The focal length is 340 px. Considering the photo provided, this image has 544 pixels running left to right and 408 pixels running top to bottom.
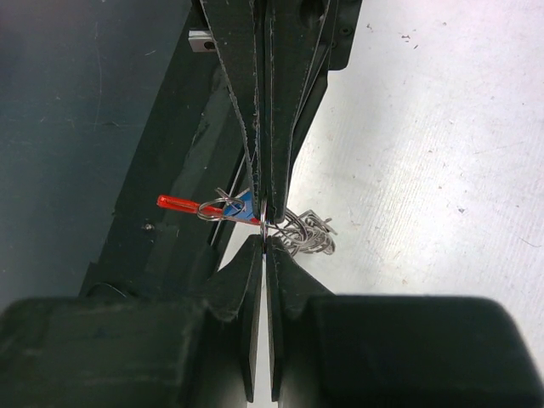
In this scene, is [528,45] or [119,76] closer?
[528,45]

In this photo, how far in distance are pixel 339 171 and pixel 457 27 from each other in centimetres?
20.2

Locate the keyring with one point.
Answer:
(266, 213)

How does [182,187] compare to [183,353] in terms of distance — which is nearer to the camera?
[183,353]

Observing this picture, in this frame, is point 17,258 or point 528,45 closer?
point 528,45

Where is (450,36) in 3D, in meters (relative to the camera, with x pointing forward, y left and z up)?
(0.362, -0.197, 0.181)

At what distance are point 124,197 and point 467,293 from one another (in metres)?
0.403

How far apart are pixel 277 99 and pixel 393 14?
343 mm

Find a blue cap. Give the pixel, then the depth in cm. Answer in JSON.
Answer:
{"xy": [242, 199], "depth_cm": 16.3}

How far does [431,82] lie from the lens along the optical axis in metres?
0.361

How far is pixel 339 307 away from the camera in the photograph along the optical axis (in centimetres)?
3.3

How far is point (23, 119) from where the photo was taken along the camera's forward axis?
46.6 cm

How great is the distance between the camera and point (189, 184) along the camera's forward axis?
15.95 inches

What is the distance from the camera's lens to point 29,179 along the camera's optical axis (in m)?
0.454

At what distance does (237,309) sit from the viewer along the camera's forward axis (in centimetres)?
6.7

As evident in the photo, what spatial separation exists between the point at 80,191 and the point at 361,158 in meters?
0.357

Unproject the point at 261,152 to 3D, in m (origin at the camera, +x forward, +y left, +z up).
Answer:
(0.127, 0.003, 0.019)

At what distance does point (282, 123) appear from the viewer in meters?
0.121

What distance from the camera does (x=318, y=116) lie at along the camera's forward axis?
383 mm
